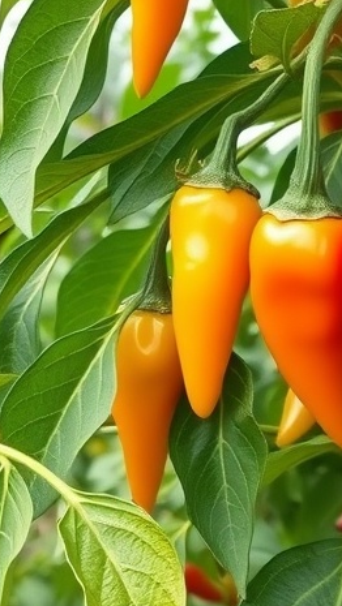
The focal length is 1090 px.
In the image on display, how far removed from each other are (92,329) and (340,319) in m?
0.12

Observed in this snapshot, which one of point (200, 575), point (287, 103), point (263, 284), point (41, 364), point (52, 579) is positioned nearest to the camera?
point (263, 284)

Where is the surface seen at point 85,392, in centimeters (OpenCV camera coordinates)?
(-3, 4, 44)

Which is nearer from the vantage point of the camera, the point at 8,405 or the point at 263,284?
the point at 263,284

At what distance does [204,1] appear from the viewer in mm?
1586

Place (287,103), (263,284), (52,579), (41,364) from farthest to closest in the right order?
(52,579) → (287,103) → (41,364) → (263,284)

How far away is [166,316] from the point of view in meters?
0.45

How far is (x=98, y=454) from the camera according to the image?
4.59 ft

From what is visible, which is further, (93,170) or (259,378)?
(259,378)

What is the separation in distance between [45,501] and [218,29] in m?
1.08

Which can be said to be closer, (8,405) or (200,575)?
(8,405)

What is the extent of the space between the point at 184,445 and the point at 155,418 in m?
0.02

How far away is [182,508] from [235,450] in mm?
481

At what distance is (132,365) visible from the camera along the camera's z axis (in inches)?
17.3

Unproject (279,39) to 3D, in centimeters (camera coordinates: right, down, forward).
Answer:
(4, -10, 40)

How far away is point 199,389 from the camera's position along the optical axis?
0.41m

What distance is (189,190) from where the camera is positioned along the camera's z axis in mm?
405

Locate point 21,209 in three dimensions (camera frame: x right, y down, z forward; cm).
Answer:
(-5, -3, 36)

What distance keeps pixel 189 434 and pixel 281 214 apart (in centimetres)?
12

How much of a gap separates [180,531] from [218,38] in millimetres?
824

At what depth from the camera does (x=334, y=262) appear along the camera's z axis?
368 mm

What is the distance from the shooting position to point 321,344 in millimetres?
379

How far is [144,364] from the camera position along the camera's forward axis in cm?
44
